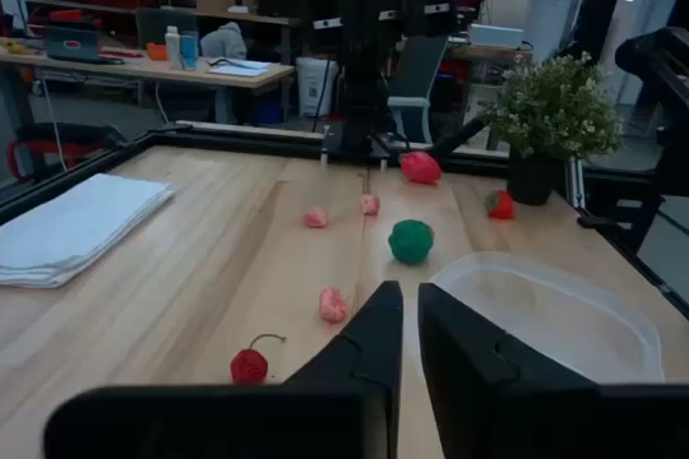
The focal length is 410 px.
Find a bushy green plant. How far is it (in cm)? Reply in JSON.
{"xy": [553, 115], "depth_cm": 56.6}
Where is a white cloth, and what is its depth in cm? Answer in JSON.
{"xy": [42, 247], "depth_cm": 40.3}
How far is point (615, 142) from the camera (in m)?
0.565
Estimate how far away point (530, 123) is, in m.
0.579
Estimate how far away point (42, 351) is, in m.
0.304
